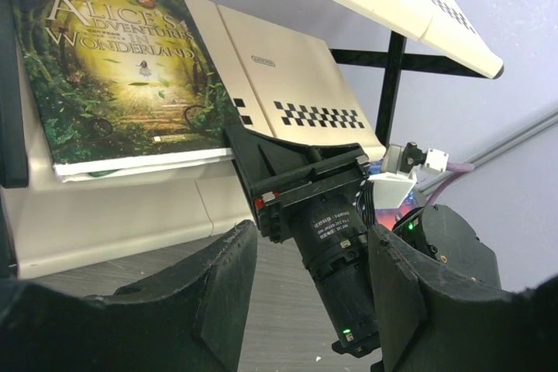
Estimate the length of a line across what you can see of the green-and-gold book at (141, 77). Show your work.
Actual span: about 14.8 cm
Edge pixels: (31, 89), (216, 70)
Span in the image = sqrt((216 - 31)^2 + (89 - 70)^2) = 186 px
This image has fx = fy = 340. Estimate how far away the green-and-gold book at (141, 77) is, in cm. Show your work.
Depth = focal length * actual span / span in the image = 340 * 14.8 / 186 = 27.1 cm
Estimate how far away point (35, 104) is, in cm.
22.5
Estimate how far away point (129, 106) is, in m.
0.259
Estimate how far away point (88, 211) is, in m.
0.414
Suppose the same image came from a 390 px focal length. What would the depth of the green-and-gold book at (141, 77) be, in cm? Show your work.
Depth = focal length * actual span / span in the image = 390 * 14.8 / 186 = 31.0 cm
